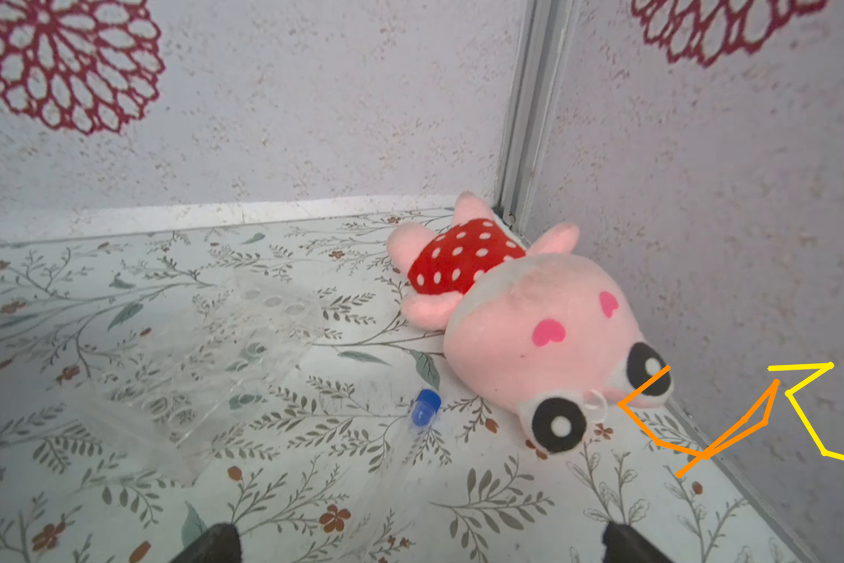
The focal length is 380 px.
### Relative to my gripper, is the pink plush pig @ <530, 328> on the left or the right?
right

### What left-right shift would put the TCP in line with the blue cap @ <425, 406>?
right: 0.2 inches

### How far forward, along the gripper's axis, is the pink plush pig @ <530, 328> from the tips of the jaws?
around 4.6 inches

